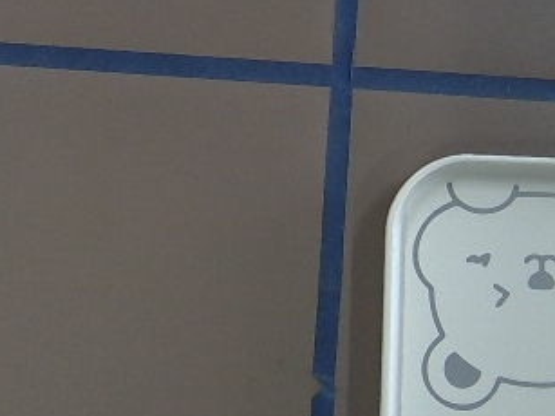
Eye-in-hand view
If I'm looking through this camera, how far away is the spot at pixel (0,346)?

0.353 m.

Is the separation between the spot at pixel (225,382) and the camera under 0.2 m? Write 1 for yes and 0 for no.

0

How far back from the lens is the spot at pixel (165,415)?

0.362 m.

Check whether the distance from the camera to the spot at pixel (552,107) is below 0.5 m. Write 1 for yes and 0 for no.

1

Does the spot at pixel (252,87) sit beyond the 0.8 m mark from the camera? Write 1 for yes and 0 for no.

0

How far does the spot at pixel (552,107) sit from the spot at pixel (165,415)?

0.217 m.

